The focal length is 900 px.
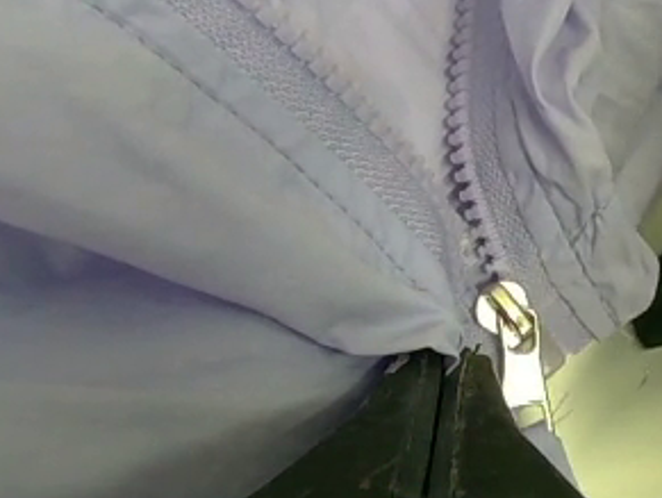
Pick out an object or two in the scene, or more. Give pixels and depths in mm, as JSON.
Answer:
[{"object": "metal zipper slider", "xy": [510, 328], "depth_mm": 151}, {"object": "zipper teeth", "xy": [335, 76], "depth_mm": 144}]

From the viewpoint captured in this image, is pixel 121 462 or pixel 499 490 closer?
pixel 499 490

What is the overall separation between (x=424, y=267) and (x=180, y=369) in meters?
0.040

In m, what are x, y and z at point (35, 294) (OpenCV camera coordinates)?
(-0.039, 0.006, 0.128)

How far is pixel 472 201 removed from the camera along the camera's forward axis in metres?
0.155

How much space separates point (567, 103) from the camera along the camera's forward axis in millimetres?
152

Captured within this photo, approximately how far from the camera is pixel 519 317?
153 millimetres

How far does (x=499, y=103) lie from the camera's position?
15.6cm

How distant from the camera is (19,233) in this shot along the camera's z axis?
12.6cm

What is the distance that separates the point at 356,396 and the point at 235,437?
0.065ft

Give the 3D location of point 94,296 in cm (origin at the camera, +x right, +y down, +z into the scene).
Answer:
(-3.2, 0.7, 13.1)

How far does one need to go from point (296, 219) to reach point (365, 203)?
13 millimetres

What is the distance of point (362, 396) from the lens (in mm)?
141

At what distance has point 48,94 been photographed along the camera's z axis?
11.8cm

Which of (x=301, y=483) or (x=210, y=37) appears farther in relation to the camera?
(x=210, y=37)

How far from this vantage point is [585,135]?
0.501 feet

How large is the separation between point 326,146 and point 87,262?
0.038 m

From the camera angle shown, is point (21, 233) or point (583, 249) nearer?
point (21, 233)
